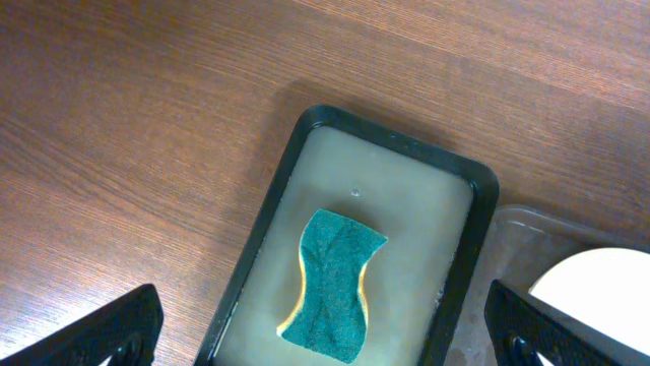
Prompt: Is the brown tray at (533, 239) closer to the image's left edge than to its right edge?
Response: no

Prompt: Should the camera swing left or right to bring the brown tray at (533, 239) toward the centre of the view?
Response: right

